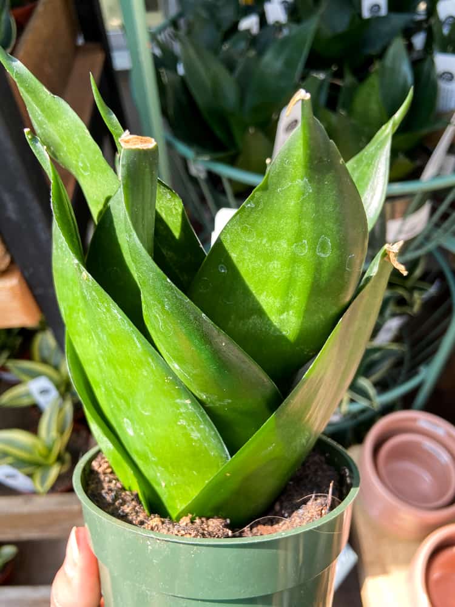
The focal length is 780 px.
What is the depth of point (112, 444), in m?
0.33
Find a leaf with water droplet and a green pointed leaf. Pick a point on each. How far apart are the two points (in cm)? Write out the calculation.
Leaf with water droplet: pixel (290, 246), depth ≈ 27.1 cm
Green pointed leaf: pixel (143, 377), depth ≈ 28.4 cm
Gap in the image plane ≈ 7.0 cm
Depth gap = 28.4 - 27.1 = 1.3 cm
Total distance = sqrt(gap in the image plane^2 + depth gap^2) = sqrt(7.0^2 + 1.3^2) = 7.1 cm
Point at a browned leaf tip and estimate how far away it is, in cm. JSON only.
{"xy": [136, 141], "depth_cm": 26.0}
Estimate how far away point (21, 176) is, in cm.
43.6
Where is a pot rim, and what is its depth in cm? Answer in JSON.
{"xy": [216, 541], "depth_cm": 30.2}
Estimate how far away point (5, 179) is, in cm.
43.6
